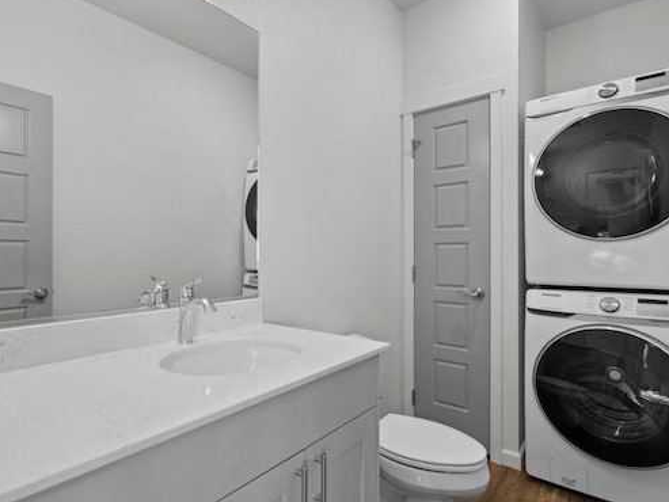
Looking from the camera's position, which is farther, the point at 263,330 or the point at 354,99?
the point at 354,99

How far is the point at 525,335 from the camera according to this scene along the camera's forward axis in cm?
214

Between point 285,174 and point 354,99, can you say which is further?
point 354,99

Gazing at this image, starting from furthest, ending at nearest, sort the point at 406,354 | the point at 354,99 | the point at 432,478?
the point at 406,354, the point at 354,99, the point at 432,478

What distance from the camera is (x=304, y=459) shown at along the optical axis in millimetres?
1037

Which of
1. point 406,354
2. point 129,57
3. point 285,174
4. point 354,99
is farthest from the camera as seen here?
point 406,354

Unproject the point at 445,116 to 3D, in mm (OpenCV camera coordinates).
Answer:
(643, -790, 2515)

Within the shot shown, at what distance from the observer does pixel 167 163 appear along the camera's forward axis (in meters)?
1.36

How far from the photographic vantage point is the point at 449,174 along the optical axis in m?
2.50

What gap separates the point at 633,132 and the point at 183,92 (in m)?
1.89

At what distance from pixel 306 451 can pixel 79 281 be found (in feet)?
2.52

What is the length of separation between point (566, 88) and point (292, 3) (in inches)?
80.1

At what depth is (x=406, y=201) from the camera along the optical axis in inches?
105

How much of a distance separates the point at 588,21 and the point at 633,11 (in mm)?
229

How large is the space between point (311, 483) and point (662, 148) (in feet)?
6.34

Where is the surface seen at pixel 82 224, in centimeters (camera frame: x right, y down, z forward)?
(-71, -7, 113)

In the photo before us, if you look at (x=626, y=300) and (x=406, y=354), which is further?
(x=406, y=354)

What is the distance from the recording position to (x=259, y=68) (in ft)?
5.46

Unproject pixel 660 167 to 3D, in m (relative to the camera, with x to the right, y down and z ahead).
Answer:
(1.36, -0.35, 1.88)

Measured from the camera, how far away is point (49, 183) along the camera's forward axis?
1.06 meters

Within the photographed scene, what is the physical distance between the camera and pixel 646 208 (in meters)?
1.90

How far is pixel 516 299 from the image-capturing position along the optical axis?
2274 millimetres

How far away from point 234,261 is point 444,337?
1.46 meters
